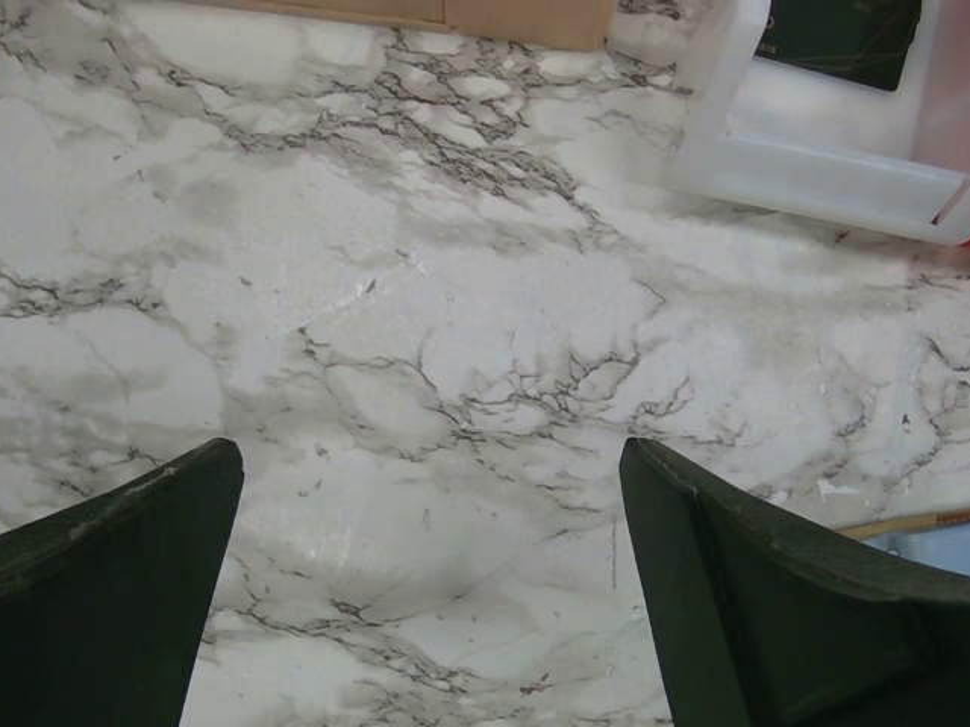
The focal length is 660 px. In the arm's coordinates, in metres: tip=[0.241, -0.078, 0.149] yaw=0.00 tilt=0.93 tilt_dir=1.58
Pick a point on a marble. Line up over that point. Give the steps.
Marble: pixel (323, 241)
Where the gripper would land: (448, 431)
Offset right in the picture ≈ -0.055 m
Offset up in the picture ≈ 0.083 m
Picture right, in the arm's axes = (cos(yaw), sin(yaw)) = (cos(0.00), sin(0.00)) = (1.000, 0.000)
Picture up, in the arm's axes = (-sin(yaw), cos(yaw)) = (0.000, 1.000)
Move = offset right × picture right + offset up × picture up = -0.055 × (1.000, 0.000) + 0.083 × (0.000, 1.000) = (-0.055, 0.083) m
New position = tip + move = (0.241, -0.078) + (-0.055, 0.083) = (0.186, 0.005) m
Length of the move = √((-0.055)² + 0.083²) = 0.100 m
Lined up to begin with (within 0.02 m)? 0.100 ≥ 0.02, so no
